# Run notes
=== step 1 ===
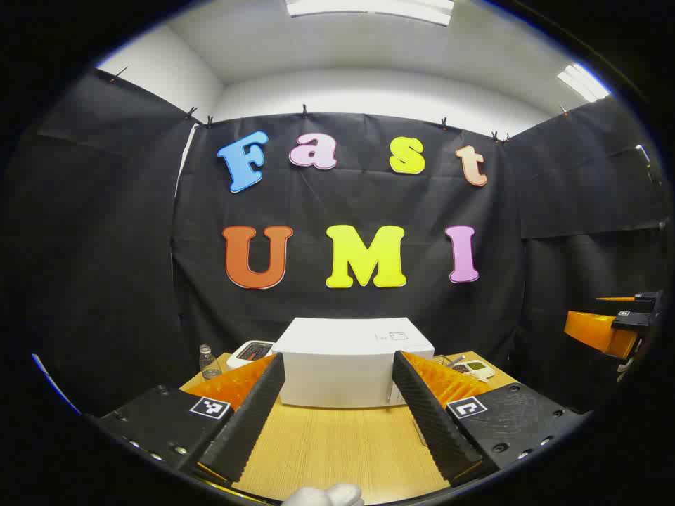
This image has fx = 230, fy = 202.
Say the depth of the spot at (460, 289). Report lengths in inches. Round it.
35
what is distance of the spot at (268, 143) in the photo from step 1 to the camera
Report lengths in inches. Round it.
36
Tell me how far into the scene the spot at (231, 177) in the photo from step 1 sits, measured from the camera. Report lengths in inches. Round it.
35
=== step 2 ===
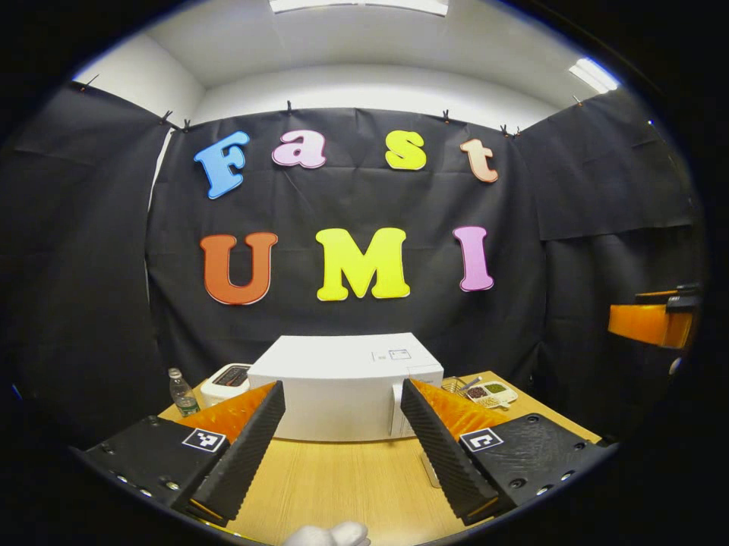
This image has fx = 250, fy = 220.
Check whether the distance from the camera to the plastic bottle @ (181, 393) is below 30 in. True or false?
True
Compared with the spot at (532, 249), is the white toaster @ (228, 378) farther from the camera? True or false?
False
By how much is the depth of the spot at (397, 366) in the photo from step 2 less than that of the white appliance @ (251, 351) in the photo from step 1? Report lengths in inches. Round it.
6
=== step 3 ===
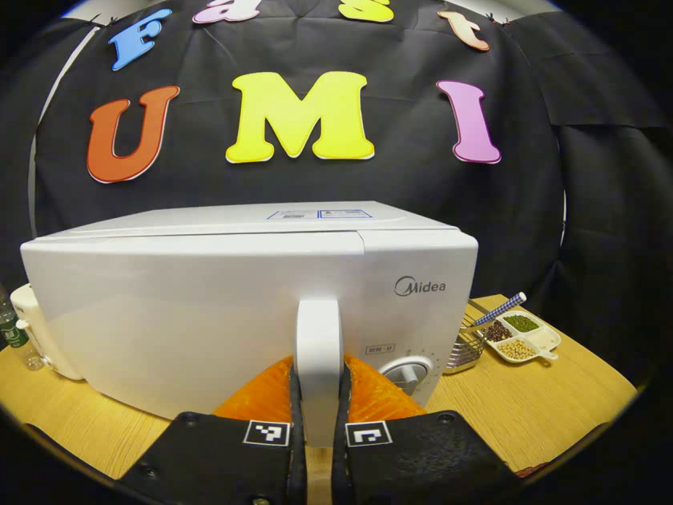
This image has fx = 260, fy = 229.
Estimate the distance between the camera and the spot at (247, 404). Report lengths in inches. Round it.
3
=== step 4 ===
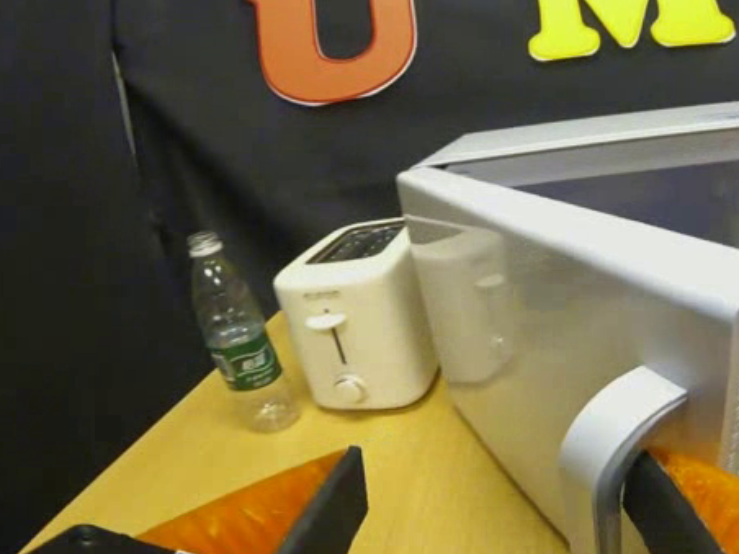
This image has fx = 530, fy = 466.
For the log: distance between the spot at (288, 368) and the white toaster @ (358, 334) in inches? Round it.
7
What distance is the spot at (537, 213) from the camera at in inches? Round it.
8
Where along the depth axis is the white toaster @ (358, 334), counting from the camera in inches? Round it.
18
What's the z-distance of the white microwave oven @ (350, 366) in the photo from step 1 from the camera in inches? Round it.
18
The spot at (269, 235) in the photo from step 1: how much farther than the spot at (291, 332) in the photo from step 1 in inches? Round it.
12
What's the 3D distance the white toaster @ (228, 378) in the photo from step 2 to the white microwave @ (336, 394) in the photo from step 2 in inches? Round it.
12
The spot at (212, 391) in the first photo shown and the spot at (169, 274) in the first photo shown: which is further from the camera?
spot at (169, 274) in the first photo shown
